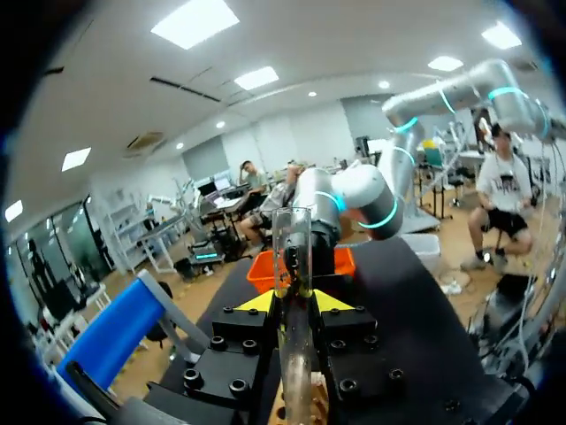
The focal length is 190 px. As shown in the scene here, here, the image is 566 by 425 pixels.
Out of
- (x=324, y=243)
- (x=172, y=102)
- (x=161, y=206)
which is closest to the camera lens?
(x=324, y=243)

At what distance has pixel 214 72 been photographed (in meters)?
1.753

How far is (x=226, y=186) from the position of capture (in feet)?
18.002

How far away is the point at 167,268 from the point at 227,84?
3295mm

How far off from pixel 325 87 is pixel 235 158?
3.291 m

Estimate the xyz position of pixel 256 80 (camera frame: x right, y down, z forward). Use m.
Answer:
(-0.587, -2.278, 2.356)

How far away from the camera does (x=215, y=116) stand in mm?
3312

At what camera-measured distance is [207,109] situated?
9.702 ft

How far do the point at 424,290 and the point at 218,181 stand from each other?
5906 millimetres

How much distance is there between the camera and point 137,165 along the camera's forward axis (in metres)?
3.584

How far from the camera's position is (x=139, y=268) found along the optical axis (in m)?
3.035

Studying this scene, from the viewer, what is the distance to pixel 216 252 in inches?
97.07

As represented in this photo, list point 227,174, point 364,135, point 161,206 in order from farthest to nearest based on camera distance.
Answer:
point 227,174, point 364,135, point 161,206

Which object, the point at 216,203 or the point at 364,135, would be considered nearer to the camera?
the point at 216,203

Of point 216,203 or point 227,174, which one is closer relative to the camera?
point 216,203

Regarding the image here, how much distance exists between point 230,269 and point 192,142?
4.155 metres

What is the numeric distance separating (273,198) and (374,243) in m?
1.791

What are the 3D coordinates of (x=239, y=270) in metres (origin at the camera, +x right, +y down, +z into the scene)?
(-0.213, 0.196, 0.717)

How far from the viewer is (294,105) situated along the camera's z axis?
170.35 inches

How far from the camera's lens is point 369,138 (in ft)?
15.352

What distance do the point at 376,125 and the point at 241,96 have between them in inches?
147.31

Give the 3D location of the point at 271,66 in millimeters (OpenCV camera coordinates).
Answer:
(-323, -2337, 2111)
